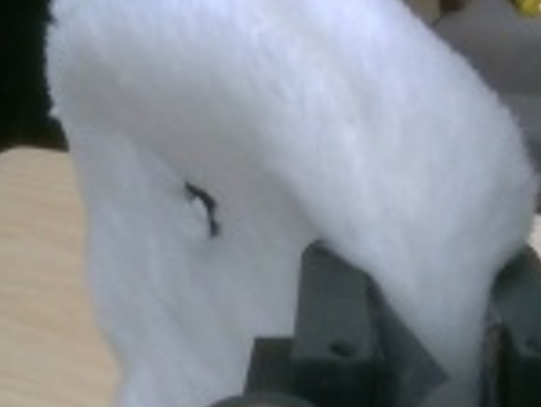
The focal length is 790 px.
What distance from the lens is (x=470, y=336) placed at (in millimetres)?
87

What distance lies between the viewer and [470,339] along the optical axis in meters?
0.087

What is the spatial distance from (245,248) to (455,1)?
226.6cm

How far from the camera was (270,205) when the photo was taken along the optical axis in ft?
0.324

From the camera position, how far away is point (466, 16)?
2173 millimetres

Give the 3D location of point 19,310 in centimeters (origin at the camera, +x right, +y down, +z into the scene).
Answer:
(-16.6, 7.2, 54.1)

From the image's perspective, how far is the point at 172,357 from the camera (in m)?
0.160

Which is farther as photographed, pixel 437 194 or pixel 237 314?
pixel 237 314

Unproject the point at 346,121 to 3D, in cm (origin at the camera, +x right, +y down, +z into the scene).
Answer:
(0.8, -0.9, 8.5)

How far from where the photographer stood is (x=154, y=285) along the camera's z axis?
15.6 centimetres

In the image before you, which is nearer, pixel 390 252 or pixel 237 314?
pixel 390 252

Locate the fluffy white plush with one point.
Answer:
(299, 147)

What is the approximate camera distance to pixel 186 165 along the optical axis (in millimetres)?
120

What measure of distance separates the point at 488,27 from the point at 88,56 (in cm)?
210.4

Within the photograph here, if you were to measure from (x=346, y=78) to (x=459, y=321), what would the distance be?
1.17 inches

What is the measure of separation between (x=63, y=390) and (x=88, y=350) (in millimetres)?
31

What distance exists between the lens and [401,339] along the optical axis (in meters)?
0.087
